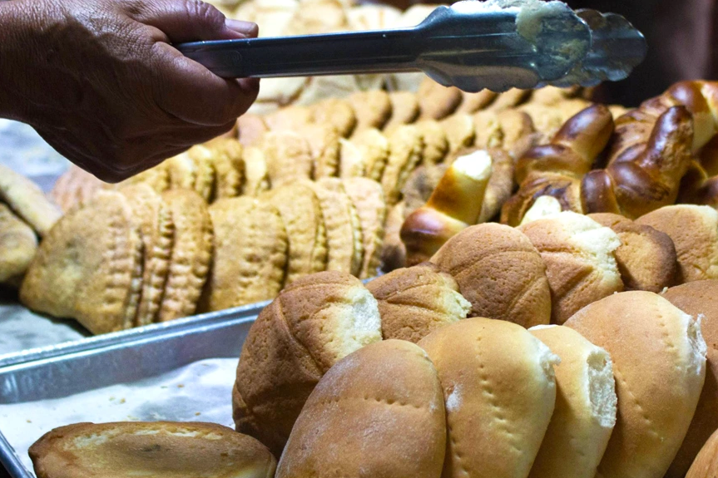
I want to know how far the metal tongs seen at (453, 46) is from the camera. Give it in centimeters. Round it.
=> 56 cm
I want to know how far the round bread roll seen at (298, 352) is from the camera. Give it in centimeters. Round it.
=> 57 cm
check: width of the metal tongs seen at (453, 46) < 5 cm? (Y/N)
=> Y
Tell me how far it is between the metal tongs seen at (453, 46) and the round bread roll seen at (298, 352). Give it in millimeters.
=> 154 mm
